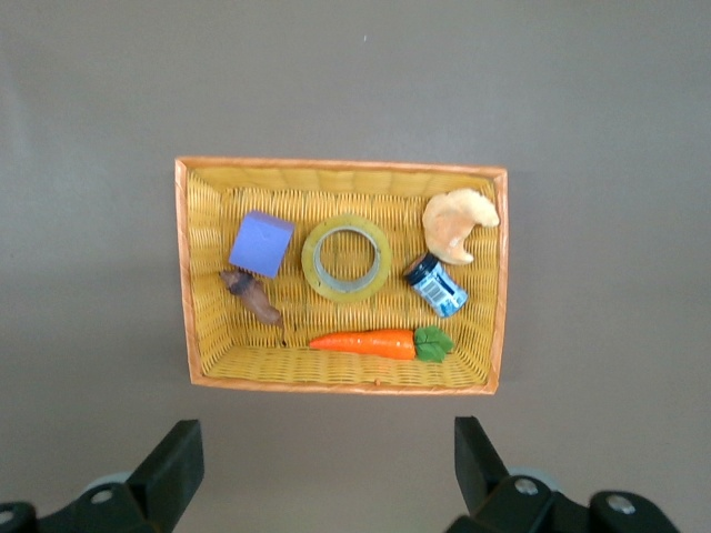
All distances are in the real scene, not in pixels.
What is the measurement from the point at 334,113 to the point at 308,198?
114 millimetres

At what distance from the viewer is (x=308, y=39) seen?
0.540m

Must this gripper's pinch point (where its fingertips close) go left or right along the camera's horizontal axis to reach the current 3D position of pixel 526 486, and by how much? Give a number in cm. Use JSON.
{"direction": "right", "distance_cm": 5.1}

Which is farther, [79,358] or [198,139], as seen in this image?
[79,358]

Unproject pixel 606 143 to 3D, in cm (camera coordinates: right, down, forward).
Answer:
(32.6, -16.4, 56.1)

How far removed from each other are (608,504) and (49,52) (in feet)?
2.332

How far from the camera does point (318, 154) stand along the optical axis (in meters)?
0.562

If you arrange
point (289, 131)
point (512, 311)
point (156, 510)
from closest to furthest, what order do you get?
point (156, 510), point (289, 131), point (512, 311)

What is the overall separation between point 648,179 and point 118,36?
28.06 inches

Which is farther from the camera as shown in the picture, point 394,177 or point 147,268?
point 147,268

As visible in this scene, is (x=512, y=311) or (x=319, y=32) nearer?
(x=319, y=32)

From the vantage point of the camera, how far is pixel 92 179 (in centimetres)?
56.4

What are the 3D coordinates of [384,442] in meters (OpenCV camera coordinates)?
(0.039, 0.252, 0.619)

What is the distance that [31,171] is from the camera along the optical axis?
562 millimetres

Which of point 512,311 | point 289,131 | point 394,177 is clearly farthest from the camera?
point 512,311

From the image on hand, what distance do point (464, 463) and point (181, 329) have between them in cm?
53.7

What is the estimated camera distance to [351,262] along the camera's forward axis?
579 mm

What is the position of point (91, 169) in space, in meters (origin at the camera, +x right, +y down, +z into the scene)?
(-0.351, -0.131, 0.562)

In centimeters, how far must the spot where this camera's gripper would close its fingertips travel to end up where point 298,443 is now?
49.9

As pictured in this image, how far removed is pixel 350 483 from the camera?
62.7 centimetres

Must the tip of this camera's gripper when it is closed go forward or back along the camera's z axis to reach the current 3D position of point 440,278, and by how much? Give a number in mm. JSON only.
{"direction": "forward", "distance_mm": 380}

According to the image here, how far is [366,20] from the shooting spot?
0.537m

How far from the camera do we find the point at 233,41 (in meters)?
0.540

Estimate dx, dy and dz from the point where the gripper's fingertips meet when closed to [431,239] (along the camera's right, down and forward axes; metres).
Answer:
(0.104, -0.096, 0.379)

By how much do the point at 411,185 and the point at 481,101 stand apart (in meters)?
0.146

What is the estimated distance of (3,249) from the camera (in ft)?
1.890

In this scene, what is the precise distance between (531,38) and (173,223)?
522 millimetres
